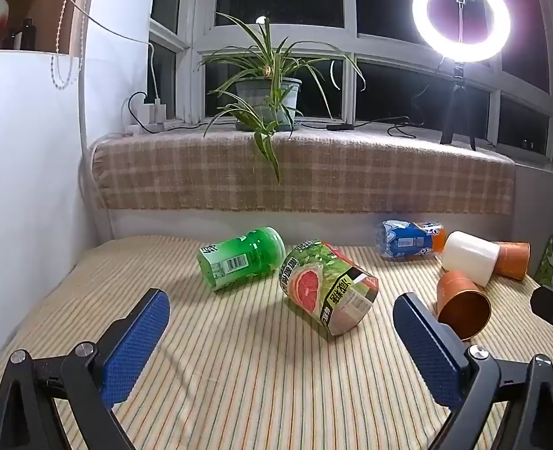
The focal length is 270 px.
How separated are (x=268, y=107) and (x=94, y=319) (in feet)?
1.403

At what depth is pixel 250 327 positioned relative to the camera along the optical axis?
0.310 metres

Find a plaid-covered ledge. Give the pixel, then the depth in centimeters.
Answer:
[304,171], 46.7 centimeters

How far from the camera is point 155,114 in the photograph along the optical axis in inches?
24.72

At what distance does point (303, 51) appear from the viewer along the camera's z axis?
1.024m

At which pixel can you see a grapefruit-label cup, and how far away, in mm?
(329,288), 275 mm

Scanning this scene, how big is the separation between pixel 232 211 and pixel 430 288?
0.370 m

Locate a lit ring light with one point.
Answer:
(461, 23)

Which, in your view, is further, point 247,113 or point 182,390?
point 247,113

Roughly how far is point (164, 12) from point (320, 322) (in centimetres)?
129.3

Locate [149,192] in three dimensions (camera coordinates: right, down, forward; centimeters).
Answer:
(-24.6, -6.2, 48.3)

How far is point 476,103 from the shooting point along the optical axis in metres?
1.096

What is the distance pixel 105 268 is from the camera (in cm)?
39.8

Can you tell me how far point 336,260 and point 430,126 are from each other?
1.244 meters

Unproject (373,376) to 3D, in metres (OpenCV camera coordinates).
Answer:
(0.099, 0.158, 0.238)

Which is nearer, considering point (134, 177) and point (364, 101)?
point (134, 177)

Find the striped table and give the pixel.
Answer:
(234, 379)

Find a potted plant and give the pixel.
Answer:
[267, 94]

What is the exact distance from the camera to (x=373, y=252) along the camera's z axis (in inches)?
18.92

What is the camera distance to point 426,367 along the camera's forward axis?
0.238 feet

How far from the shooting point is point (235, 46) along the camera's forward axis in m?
0.990

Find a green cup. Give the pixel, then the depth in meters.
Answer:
[241,257], 0.368 meters

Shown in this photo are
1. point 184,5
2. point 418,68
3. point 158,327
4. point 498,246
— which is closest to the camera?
point 158,327
